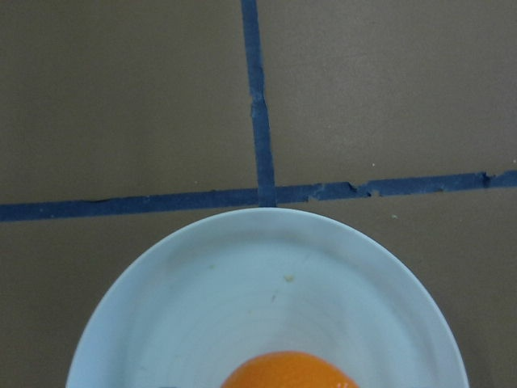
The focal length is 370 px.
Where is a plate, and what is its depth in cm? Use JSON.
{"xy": [243, 284], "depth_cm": 20.0}
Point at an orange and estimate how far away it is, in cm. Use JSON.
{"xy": [324, 375], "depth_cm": 18.5}
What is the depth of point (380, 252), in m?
0.191
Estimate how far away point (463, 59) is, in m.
0.232
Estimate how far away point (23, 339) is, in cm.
19.8
